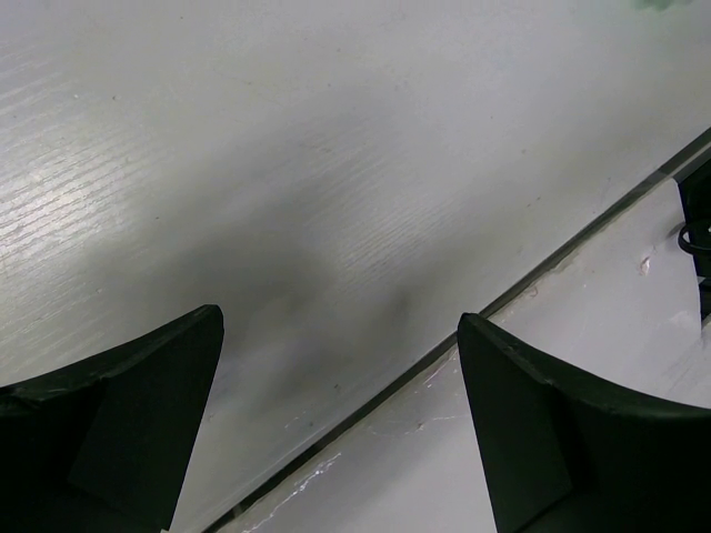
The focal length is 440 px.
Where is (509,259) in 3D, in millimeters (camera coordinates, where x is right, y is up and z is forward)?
(82, 6, 233)

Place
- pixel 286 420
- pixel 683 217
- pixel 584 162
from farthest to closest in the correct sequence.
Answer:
pixel 683 217 > pixel 584 162 > pixel 286 420

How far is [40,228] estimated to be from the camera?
0.148 metres

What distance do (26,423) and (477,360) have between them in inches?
4.18

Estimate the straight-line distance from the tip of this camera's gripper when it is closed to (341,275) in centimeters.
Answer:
4.8

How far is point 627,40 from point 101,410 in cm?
30.4

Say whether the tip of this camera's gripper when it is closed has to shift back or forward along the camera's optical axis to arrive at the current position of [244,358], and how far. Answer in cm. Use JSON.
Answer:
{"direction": "forward", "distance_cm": 3.4}

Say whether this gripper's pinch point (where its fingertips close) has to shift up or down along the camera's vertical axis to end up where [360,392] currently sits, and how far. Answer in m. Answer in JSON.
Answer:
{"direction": "down", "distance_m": 0.041}

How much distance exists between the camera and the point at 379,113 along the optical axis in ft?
0.630

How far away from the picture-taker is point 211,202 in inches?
6.67

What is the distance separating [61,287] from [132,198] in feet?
0.131

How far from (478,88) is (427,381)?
14.6cm

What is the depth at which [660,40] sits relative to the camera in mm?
256

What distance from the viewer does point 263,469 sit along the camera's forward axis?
194 mm

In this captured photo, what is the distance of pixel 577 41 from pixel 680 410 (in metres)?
0.229

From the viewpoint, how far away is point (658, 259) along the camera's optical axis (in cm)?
27.6

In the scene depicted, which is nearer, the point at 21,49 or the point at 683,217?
the point at 21,49

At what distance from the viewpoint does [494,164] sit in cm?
22.1

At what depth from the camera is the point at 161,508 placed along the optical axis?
0.107 meters

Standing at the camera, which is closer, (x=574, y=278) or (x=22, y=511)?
(x=22, y=511)

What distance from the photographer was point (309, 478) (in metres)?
0.199

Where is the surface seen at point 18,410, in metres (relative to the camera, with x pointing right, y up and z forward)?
(-0.048, -0.020, 0.062)

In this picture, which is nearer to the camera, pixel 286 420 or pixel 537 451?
pixel 537 451

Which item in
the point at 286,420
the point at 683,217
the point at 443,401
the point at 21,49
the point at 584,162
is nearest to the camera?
the point at 21,49

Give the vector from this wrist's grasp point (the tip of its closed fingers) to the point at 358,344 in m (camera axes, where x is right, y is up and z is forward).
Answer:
(0.007, -0.018, 0.054)

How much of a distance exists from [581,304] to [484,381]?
0.551ft

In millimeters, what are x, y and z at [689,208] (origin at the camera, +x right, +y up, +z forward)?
(214, 40, 276)
